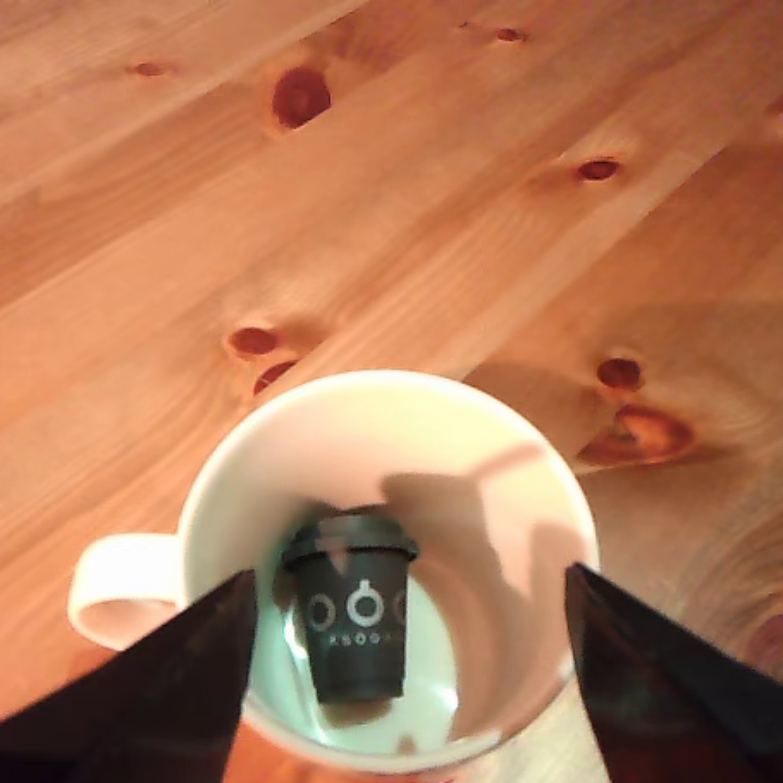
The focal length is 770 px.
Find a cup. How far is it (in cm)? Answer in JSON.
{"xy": [415, 446], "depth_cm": 18.1}
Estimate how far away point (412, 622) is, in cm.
21.7
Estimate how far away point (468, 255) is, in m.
0.302
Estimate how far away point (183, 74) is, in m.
0.360
